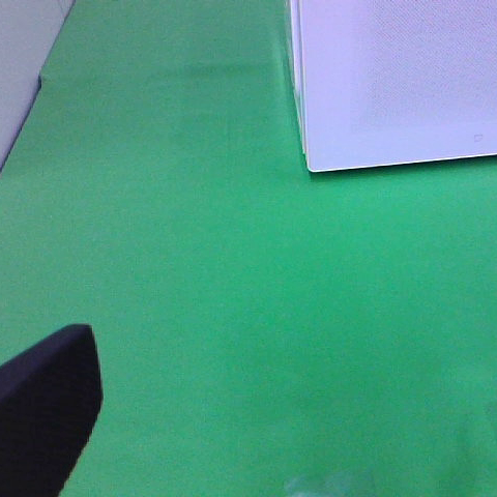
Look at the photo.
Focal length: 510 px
Q1. to get to the white box-shaped microwave oven, which way does the gripper go and how far on each axis
(in cm) Reply in plain English.
A1. 9.4 centimeters right, 2.9 centimeters up and 38.6 centimeters forward in the gripper frame.

